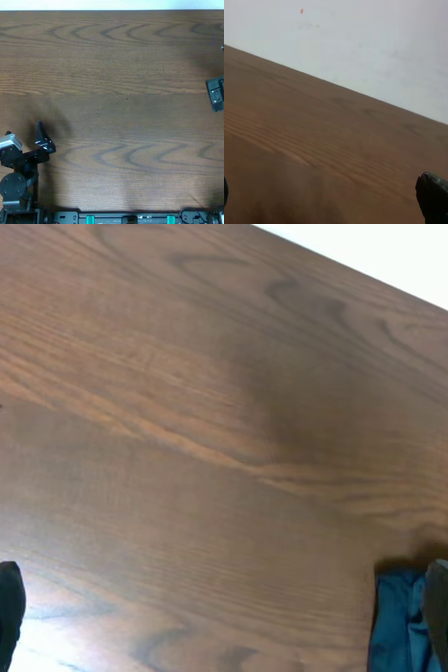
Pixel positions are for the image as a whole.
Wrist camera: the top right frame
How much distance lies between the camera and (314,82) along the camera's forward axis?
589mm

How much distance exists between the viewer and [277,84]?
0.511 m

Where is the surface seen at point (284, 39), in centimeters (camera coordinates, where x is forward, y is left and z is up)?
(58.4, 15.2, 21.3)

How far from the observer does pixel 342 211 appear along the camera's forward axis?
0.904 ft

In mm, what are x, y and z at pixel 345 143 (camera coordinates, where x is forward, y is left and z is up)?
(402, -18, -62)

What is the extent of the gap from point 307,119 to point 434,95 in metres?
0.392

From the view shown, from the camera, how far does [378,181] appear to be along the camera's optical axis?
0.344 meters

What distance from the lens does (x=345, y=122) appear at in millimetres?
466

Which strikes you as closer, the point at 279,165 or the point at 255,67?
the point at 279,165

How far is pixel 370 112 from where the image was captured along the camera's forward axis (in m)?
0.548

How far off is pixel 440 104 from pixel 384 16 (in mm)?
299

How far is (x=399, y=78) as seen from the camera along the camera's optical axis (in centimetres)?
59.2

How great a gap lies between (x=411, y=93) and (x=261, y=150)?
462 mm

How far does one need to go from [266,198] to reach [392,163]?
0.243m

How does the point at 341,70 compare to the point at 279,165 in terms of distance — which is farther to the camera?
the point at 341,70

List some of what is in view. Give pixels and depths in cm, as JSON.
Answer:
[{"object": "pale wall", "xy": [402, 50], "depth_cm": 55.4}]

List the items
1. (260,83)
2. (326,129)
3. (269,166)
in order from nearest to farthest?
(269,166), (326,129), (260,83)

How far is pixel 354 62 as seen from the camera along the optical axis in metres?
0.587
